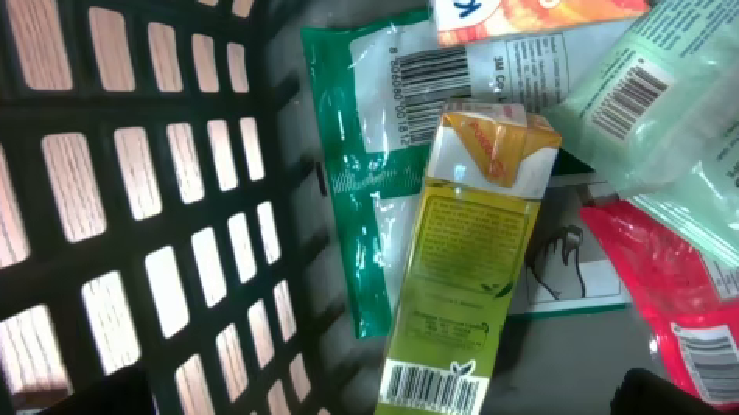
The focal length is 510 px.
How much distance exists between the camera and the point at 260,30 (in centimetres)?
20.9

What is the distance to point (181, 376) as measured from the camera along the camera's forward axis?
0.150 m

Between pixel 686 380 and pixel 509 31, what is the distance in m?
0.161

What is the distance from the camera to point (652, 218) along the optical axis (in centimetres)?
17.3

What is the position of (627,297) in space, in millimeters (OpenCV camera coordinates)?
(110, 38, 212)

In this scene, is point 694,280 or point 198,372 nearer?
point 198,372

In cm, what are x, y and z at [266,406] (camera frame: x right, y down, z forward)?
(-4.0, 7.7, 19.4)

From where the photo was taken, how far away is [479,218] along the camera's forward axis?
162mm

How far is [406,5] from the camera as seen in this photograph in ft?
0.658

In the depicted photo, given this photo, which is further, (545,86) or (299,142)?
(299,142)

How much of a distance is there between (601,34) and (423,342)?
5.27 inches

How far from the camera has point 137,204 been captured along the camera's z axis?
141 mm

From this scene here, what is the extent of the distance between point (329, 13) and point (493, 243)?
0.116 m

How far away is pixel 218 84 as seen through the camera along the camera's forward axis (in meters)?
0.185

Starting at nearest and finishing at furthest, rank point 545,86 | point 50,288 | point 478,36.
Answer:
point 50,288 → point 478,36 → point 545,86

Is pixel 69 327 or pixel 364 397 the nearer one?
pixel 69 327

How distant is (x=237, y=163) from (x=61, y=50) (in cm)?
7.9

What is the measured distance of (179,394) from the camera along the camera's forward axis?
0.488 ft

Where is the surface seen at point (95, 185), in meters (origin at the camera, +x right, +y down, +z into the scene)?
(-0.068, -0.005, 0.127)

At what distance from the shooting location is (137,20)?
0.472 ft

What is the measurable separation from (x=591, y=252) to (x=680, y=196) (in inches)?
1.98

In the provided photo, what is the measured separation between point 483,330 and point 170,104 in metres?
0.125

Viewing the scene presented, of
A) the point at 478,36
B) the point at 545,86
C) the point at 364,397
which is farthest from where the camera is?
the point at 364,397
